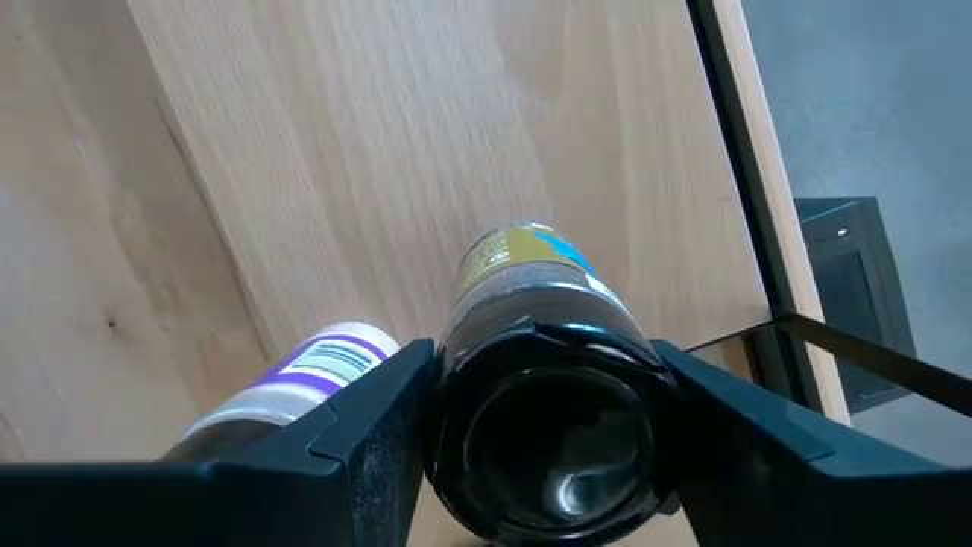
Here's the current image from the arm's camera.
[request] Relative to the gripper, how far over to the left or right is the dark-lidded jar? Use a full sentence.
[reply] Lining my fingers up with the dark-lidded jar takes a sideways move of 4 millimeters to the left.
